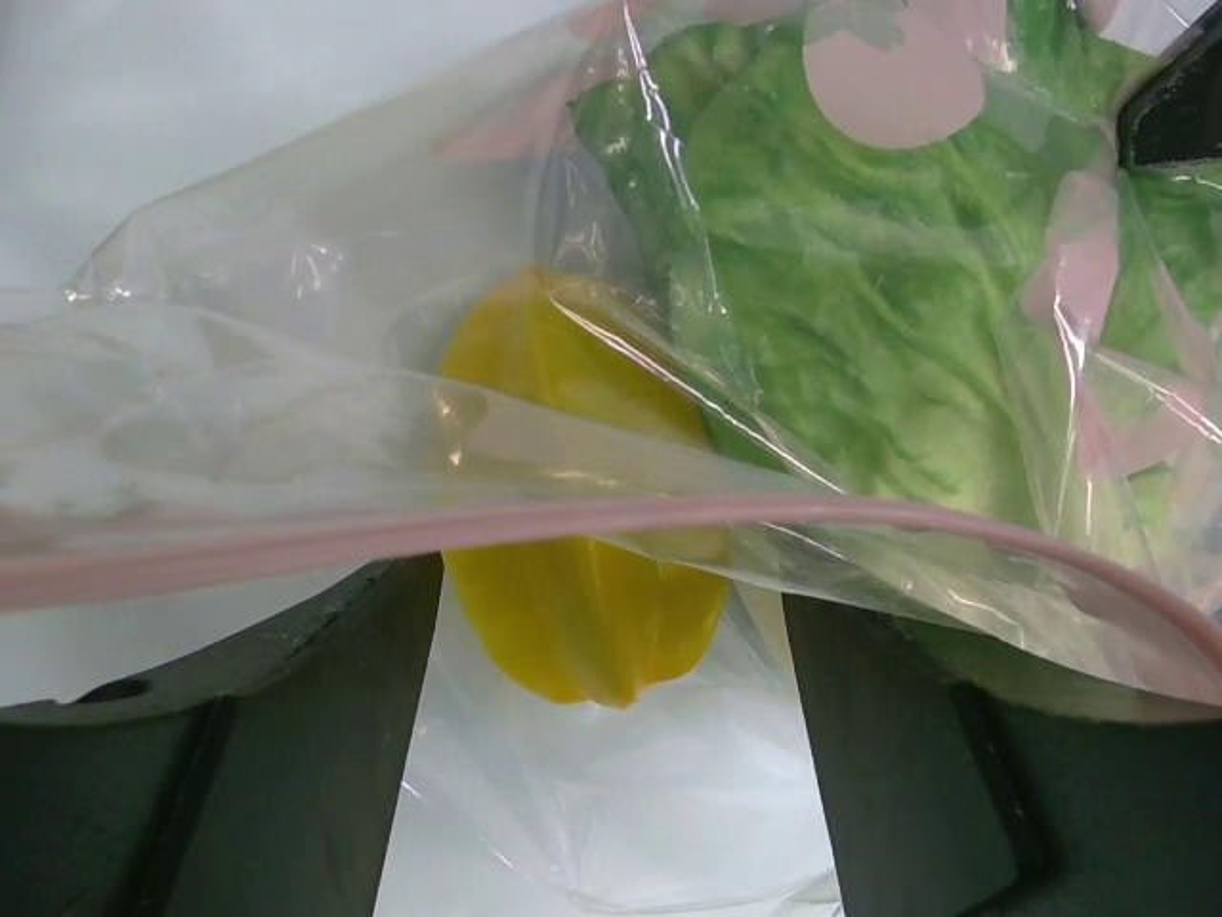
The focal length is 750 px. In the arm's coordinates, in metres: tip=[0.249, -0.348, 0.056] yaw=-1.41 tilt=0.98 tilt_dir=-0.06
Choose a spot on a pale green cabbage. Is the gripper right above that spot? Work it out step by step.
Pale green cabbage: pixel (858, 289)
Going straight down, the gripper lands at: (603, 540)
Error right in the image ≈ 0.043 m
Error up in the image ≈ 0.047 m
Image right, in the arm's axes = (cos(yaw), sin(yaw)) = (cos(-1.41), sin(-1.41)) = (0.160, -0.987)
Image up, in the arm's axes = (-sin(yaw), cos(yaw)) = (0.987, 0.160)
Move = error right × image right + error up × image up = 0.043 × (0.160, -0.987) + 0.047 × (0.987, 0.160) = (0.053, -0.035) m
Target = tip + move = (0.249, -0.348) + (0.053, -0.035) = (0.302, -0.383) m
Length of the move = √(0.053² + (-0.035)²) = 0.064 m
Lined up (within 0.02 m)? 0.064 ≥ 0.02, so no
